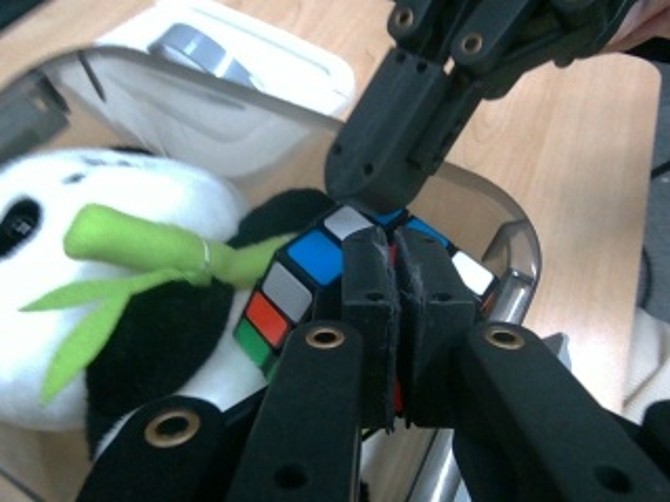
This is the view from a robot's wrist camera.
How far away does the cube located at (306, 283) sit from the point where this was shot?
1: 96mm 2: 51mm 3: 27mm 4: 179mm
1
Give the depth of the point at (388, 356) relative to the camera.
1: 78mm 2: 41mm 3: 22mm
1
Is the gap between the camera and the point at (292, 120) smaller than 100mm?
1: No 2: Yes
1
